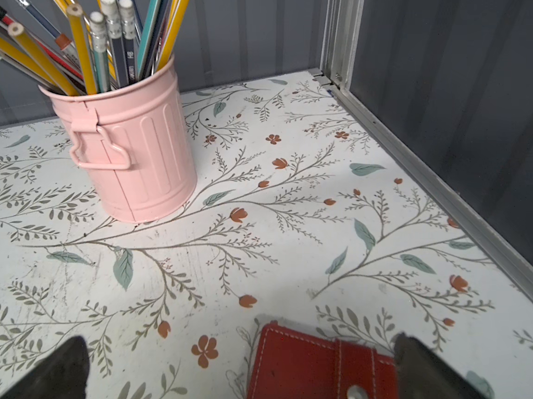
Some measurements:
### In the camera's view, would moving the gripper a little to the right bring it sideways nearer to the shiny metal snap?
Yes.

### If the right side of the image is trimmed away right up to the gripper, is the shiny metal snap removed?
Yes.

